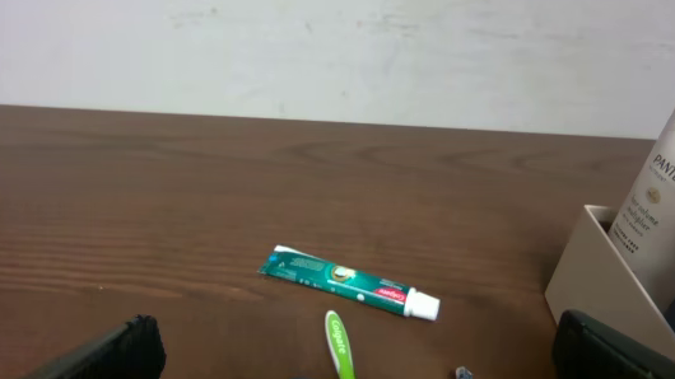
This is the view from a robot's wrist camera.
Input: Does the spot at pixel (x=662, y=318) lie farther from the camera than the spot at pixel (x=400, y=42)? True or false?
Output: false
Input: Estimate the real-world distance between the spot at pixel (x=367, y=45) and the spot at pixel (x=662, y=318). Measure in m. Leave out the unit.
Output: 0.456
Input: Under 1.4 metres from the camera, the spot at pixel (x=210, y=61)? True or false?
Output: true
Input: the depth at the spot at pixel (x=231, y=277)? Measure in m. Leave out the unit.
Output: 0.337
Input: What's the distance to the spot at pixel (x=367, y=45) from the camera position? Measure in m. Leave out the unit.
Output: 0.557
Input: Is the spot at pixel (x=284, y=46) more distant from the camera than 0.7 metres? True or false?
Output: false
